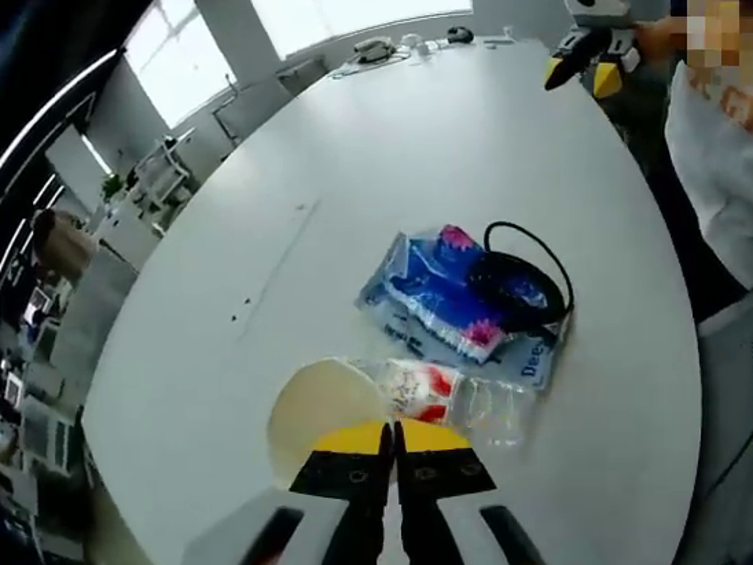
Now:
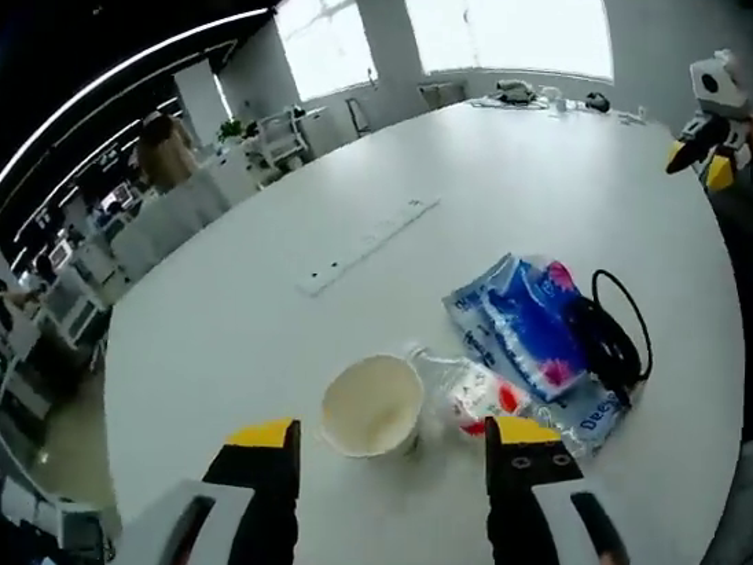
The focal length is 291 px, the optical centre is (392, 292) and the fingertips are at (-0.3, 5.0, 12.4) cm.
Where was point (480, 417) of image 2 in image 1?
[422, 408]
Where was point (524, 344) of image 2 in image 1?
[442, 317]
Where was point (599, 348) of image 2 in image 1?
[514, 300]
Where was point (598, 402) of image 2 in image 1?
[531, 346]
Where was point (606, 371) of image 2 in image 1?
[524, 324]
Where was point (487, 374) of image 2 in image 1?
[413, 367]
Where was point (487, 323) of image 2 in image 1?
[401, 309]
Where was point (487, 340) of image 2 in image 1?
[406, 325]
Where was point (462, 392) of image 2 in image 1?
[397, 393]
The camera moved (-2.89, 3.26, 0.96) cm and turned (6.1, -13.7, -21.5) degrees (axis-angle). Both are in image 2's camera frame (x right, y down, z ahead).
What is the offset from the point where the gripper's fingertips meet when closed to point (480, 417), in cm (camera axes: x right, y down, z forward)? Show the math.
Match in image 1: (422, 408)
Lens distortion: too large to triangulate
Depth ≈ 17.6 cm
Right of the camera ≈ 5.9 cm
Down from the camera ≈ 8.4 cm
From the fingertips = (right, down, depth) - fingertips = (5.9, 8.4, 17.6) - (-0.3, 5.0, 12.4) = (6.2, 3.4, 5.2) cm
Between the fingers? no
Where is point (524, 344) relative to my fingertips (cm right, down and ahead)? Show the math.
Match in image 1: (442, 317)
Lens distortion: too large to triangulate
Depth ≈ 24.8 cm
Right of the camera ≈ 12.2 cm
Down from the camera ≈ 4.9 cm
From the fingertips = (right, down, depth) - fingertips = (12.2, 4.9, 24.8) - (-0.3, 5.0, 12.4) = (12.5, -0.1, 12.4) cm
Between the fingers? no
